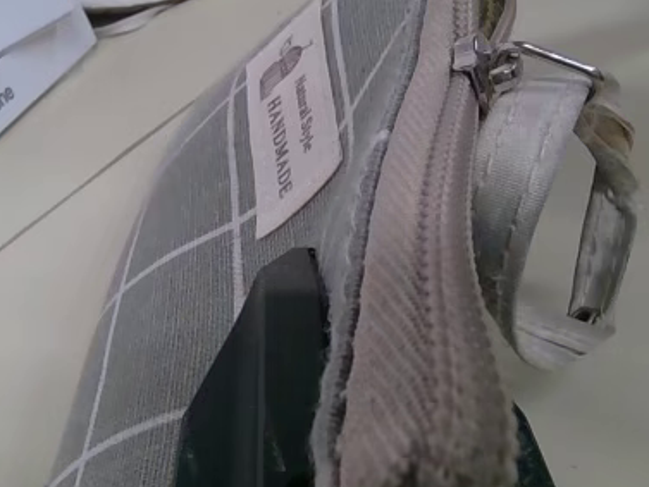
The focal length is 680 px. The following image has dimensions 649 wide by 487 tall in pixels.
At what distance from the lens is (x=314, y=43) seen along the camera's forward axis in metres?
0.136

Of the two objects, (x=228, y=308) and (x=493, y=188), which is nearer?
(x=493, y=188)

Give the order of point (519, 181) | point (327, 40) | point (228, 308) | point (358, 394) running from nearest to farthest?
point (358, 394)
point (519, 181)
point (228, 308)
point (327, 40)

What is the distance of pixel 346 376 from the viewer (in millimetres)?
62

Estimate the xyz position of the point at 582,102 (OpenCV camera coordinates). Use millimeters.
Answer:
(31, -17, 85)

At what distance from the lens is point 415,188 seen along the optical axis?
7.2 cm

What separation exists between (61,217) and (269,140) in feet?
0.424

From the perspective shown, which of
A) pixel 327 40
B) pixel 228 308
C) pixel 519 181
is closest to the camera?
pixel 519 181

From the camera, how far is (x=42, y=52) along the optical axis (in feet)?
1.040

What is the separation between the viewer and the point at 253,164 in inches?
5.13

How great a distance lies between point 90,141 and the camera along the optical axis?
0.273 metres

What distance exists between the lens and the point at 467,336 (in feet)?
0.198

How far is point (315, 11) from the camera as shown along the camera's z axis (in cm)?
14.3

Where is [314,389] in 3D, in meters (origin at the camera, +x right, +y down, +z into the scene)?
(-0.001, 0.014, 0.065)

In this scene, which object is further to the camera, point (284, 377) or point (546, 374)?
point (546, 374)

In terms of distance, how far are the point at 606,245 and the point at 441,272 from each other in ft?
0.212

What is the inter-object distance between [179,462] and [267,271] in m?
0.029

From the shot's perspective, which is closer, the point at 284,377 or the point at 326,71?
the point at 284,377

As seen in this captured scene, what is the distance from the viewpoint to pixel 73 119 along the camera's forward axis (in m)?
0.295

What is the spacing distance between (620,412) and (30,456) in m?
0.122

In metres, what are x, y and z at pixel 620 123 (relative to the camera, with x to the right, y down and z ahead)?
(0.042, -0.017, 0.099)

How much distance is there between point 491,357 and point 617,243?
6.6cm

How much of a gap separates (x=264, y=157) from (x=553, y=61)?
0.058 m
